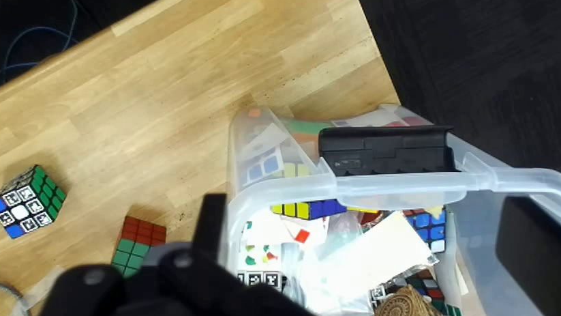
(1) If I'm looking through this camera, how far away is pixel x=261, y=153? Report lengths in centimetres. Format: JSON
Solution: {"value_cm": 50.3}
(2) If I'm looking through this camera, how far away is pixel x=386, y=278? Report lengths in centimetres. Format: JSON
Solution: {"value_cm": 57.1}
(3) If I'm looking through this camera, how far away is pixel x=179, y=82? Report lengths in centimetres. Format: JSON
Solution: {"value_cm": 60.1}
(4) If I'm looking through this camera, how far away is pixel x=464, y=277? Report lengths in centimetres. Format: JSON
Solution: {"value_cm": 57.9}
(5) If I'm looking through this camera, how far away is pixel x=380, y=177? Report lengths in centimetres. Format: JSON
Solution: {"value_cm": 38.0}
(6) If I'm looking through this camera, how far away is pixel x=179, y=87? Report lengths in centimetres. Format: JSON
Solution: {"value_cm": 60.4}
